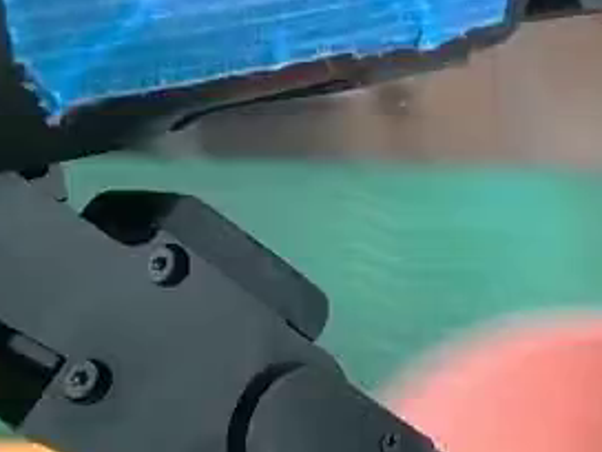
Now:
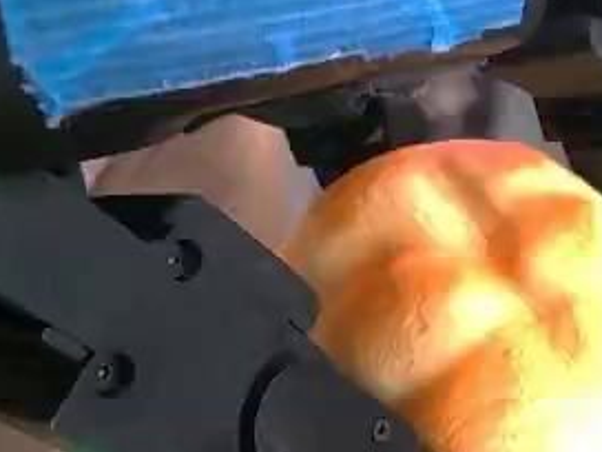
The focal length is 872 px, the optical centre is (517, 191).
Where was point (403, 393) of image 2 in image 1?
hidden
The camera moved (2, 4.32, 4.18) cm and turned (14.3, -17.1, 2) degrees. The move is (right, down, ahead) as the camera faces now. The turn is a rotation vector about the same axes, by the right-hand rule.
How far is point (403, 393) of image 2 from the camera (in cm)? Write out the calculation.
Match in image 1: hidden, so can't triangulate
Depth by eye ≈ 12.3 cm
